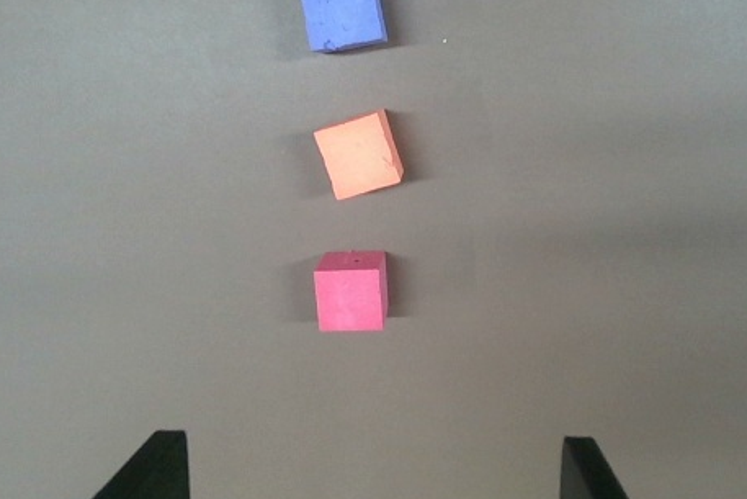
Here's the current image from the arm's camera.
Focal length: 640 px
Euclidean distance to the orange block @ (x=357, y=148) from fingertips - 0.407 m
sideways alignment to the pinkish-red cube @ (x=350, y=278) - 0.049 m to the left
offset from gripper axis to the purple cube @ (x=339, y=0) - 0.053 m to the left and 0.220 m up
